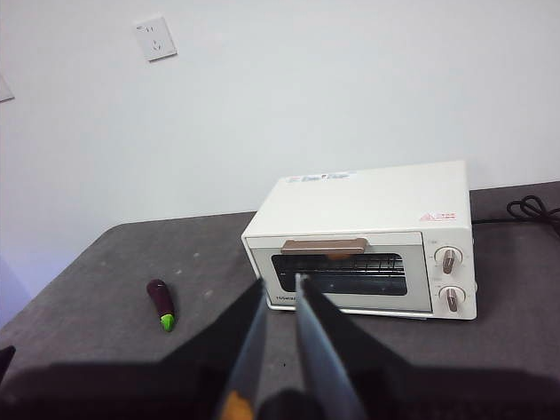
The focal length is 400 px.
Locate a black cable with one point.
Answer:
(532, 211)

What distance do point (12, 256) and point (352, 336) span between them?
1.803 metres

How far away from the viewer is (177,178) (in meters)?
1.181

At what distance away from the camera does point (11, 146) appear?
1.263 meters

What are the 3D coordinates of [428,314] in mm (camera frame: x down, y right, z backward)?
(170, 241, -650)

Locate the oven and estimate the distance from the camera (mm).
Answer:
[367,206], 651 mm

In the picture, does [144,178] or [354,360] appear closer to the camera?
[354,360]

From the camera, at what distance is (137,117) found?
1102 mm

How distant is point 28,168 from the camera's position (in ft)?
4.253

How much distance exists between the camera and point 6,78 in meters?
1.130

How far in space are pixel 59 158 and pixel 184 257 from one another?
551 millimetres

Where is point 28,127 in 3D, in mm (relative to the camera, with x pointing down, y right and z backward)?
(-246, -748, -1208)

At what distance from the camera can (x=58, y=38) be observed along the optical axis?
3.373 feet

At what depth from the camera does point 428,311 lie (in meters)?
0.647

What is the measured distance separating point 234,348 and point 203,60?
3.224ft

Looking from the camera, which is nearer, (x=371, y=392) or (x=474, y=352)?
(x=371, y=392)

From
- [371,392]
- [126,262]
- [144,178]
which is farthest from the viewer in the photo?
[144,178]

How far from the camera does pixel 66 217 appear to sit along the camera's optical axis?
4.529 ft

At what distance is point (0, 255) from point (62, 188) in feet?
1.753
